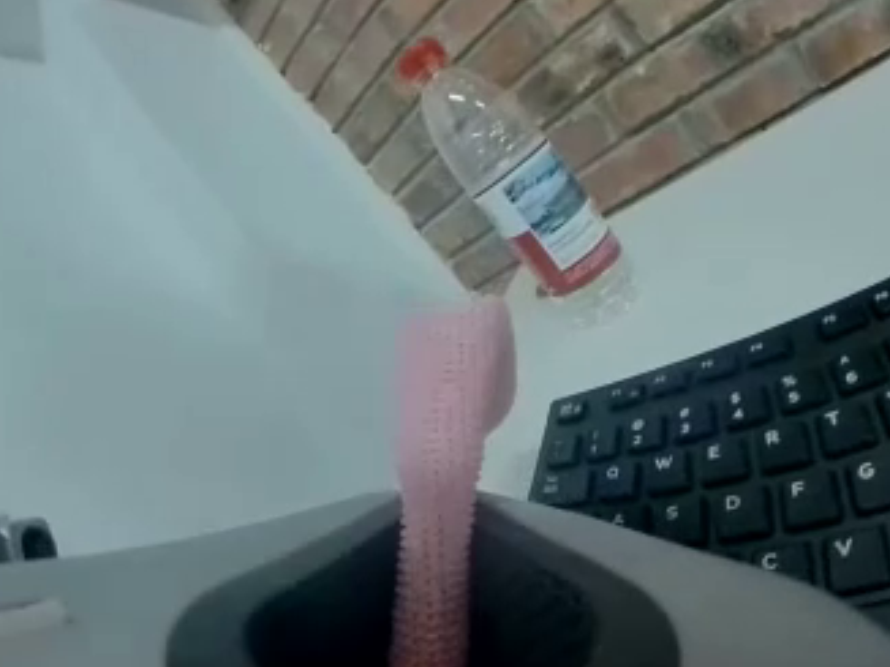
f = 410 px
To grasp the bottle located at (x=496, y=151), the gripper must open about 59 mm.
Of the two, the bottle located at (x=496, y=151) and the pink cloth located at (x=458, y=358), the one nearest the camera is the pink cloth.
